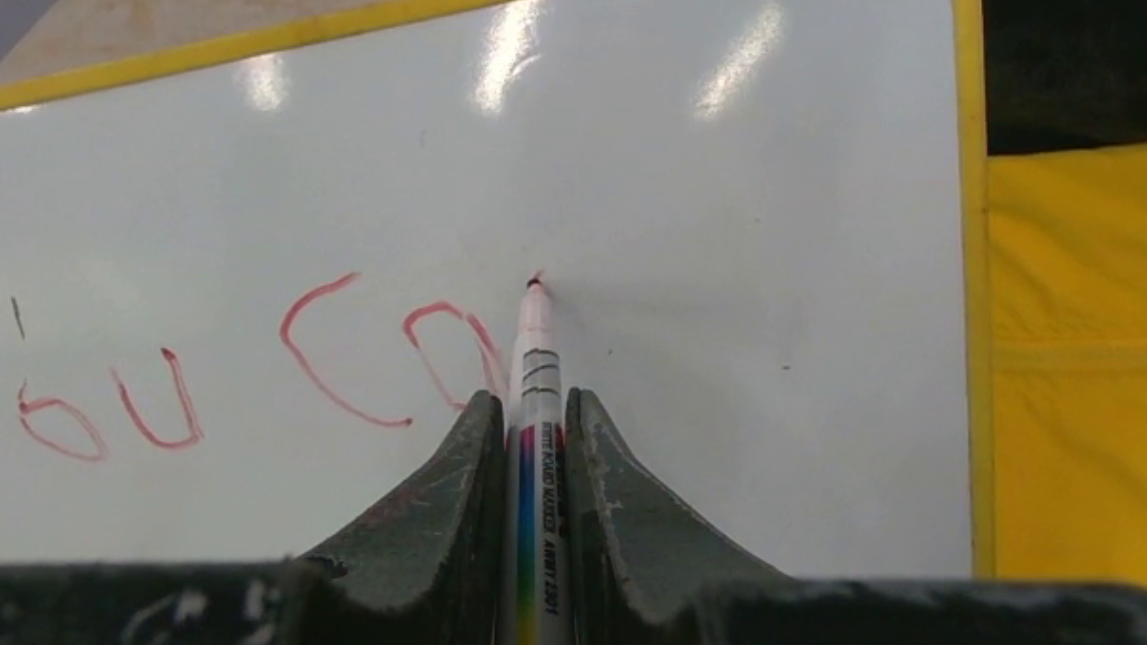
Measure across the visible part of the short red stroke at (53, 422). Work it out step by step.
Actual size ≈ 2.7 cm
Edge pixels: (18, 405), (108, 450)
Size in pixels = √((108 - 18)² + (450 - 405)²) = 101 px
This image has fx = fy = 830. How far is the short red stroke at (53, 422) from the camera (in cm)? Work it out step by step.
Distance from the camera = focal length · actual size / size in pixels = 830 · 2.7 / 101 = 22.2 cm
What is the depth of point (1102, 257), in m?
0.340
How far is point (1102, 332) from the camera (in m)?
0.323
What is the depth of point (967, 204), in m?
0.190
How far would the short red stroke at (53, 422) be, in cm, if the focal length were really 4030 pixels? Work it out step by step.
Distance from the camera = focal length · actual size / size in pixels = 4030 · 2.7 / 101 = 107.7 cm
